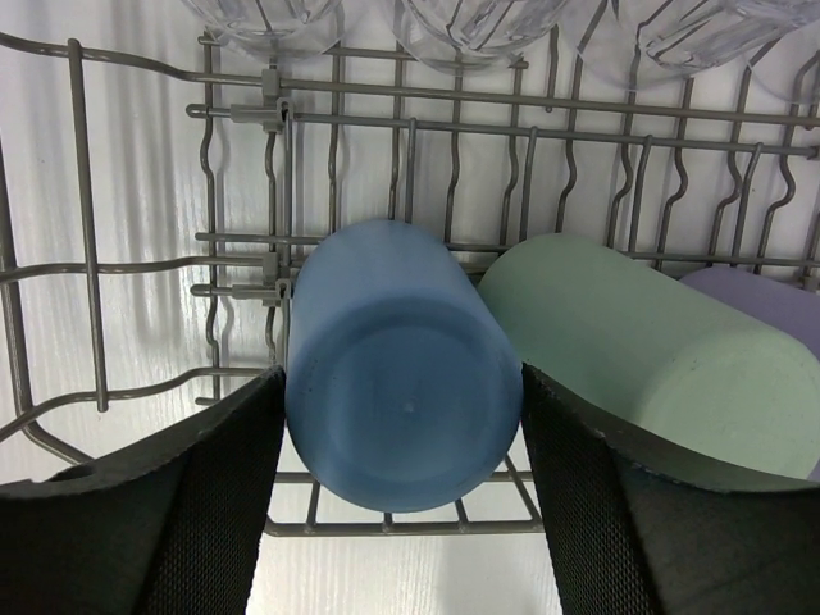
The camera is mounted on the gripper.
Input: Toward which side of the frame must the blue tumbler @ column 402, row 391 be moved to get to the green tumbler @ column 670, row 359? Pick left or right.
[1] right [2] left
Output: 1
Input: Where the dish rack @ column 274, row 114 currently is, that's where the blue tumbler @ column 402, row 391 should go; what's the move in the camera's left/right, up/down and forward/back directions?
[1] left by 60 millimetres, down by 110 millimetres, forward by 110 millimetres [2] left by 60 millimetres, up by 110 millimetres, forward by 110 millimetres [3] right by 60 millimetres, up by 110 millimetres, forward by 110 millimetres [4] right by 60 millimetres, down by 110 millimetres, forward by 110 millimetres
Output: 2
Input: To get the green tumbler @ column 670, row 359 onto the dish rack @ column 274, row 114, is the required image direction down or up?
[1] up [2] down
Output: 1
Input: Camera-relative depth: does the dish rack @ column 274, row 114 move closer or farther to get to the green tumbler @ column 670, row 359?
[1] farther [2] closer
Output: 2
